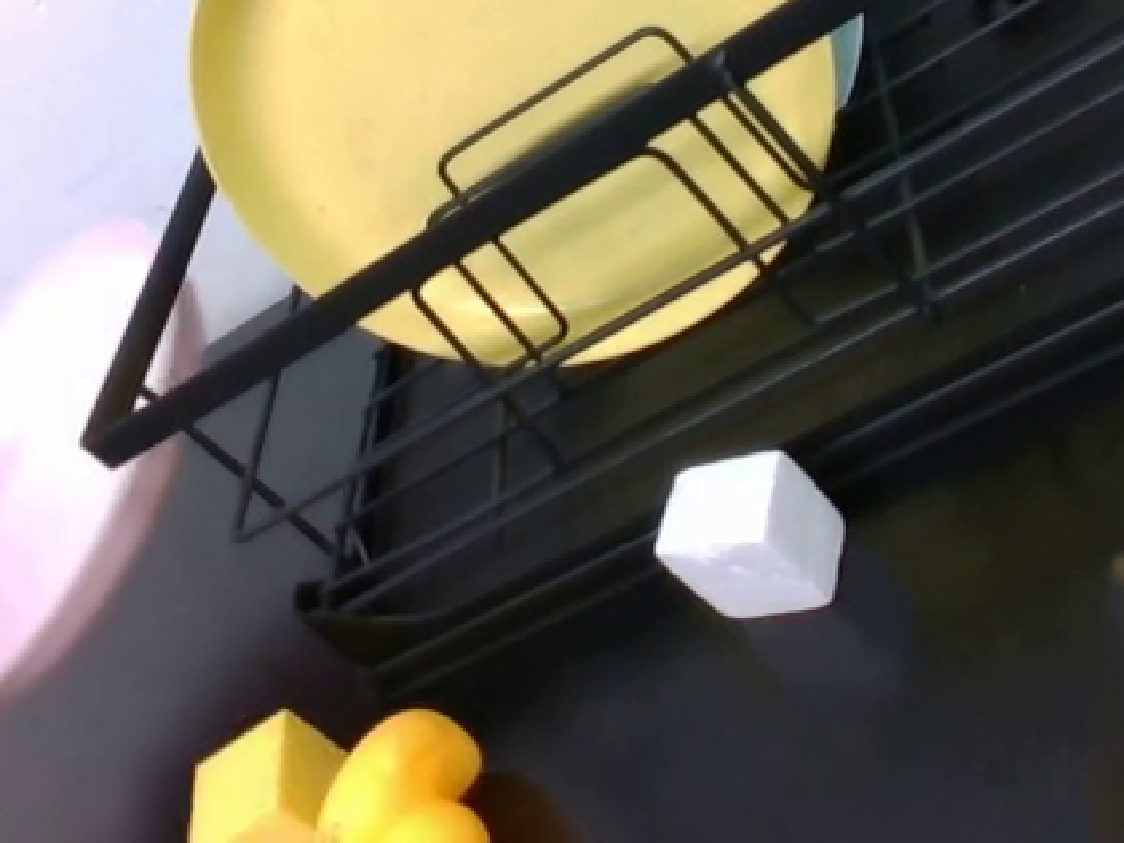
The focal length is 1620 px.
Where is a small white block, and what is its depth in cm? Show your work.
Pixel: (750, 533)
Edges: (656, 550), (841, 522)
Size in the image = √((841 - 656)² + (550 - 522)²) = 187 px
Real size ≈ 5.2 cm
Distance from the camera = focal length · real size / size in the image = 1620 · 5.2 / 187 = 45.0 cm
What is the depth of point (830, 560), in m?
0.43
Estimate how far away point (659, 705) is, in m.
0.44
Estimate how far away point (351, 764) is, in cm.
43.5
